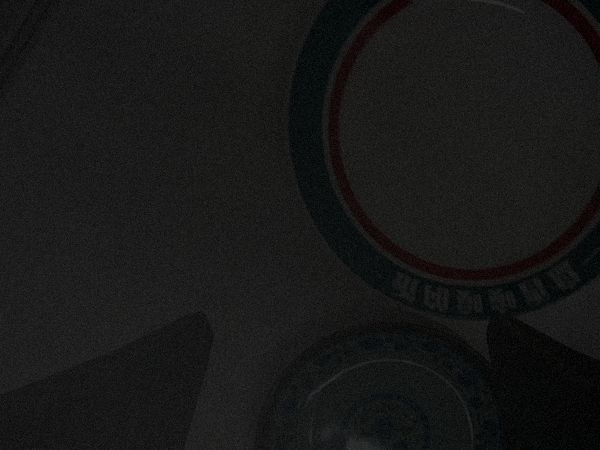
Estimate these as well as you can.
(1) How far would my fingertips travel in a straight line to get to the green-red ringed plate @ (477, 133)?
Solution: 15.4 cm
